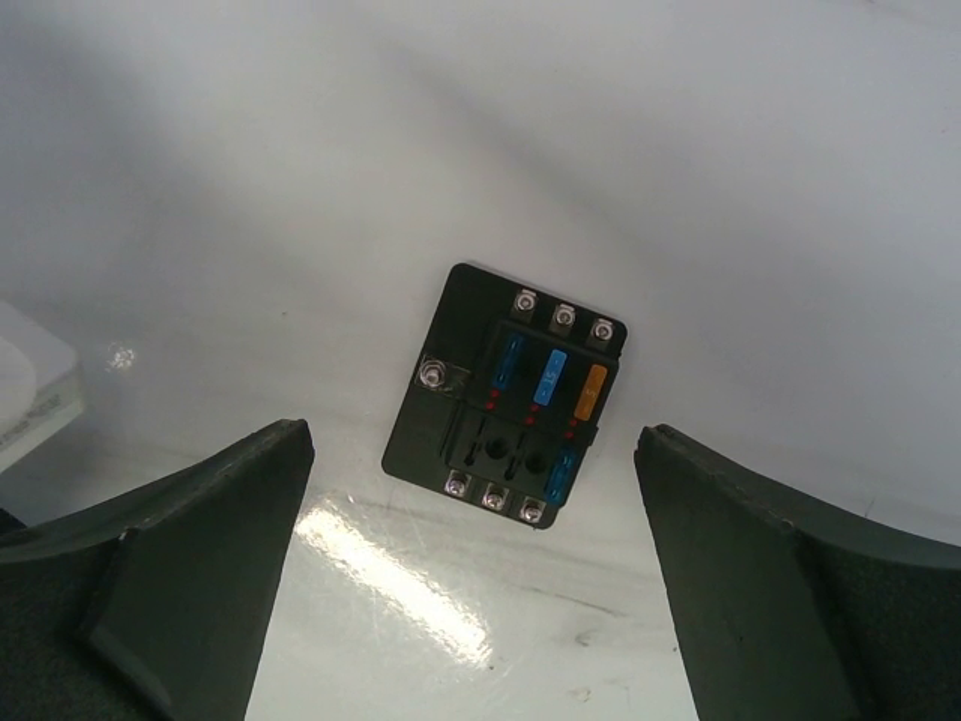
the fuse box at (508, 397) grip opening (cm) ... 7.1
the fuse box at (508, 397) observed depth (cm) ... 21.1
